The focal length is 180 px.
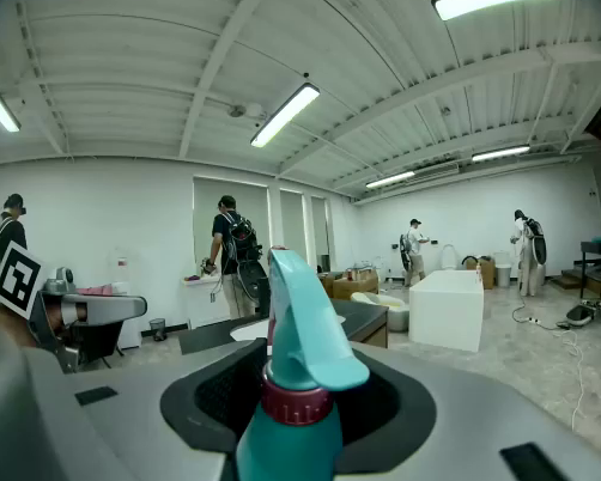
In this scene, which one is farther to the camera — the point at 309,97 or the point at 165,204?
the point at 165,204

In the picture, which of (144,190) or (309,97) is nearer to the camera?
(309,97)

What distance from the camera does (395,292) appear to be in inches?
143.38

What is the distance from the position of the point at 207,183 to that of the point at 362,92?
9.201 feet

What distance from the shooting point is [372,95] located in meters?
1.883

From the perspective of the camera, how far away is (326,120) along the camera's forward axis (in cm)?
240.7

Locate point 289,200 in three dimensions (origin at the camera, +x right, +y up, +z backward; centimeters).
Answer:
(-26.4, 94.2, -419.6)

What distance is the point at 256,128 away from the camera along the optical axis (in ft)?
8.040

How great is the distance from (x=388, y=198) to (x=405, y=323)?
3937 millimetres

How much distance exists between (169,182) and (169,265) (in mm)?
1334

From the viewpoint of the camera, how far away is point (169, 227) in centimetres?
246.7

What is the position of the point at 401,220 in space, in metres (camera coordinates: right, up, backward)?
(2.751, 0.560, -4.570)

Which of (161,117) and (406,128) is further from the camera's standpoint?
(406,128)

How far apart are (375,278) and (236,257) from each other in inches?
108.49

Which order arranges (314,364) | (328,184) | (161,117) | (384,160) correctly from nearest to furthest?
(314,364) → (161,117) → (384,160) → (328,184)

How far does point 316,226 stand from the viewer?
477.4 centimetres

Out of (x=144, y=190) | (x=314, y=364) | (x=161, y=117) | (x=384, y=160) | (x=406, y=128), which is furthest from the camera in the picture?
(x=384, y=160)

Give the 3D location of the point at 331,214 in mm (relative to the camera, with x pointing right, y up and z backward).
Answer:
(844, 715, -4952)

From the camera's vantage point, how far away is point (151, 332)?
6.690 feet

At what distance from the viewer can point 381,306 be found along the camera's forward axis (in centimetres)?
81.6

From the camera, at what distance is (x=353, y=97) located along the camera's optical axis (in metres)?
1.945

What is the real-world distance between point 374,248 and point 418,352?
13.263 ft

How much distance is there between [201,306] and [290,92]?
3052 millimetres
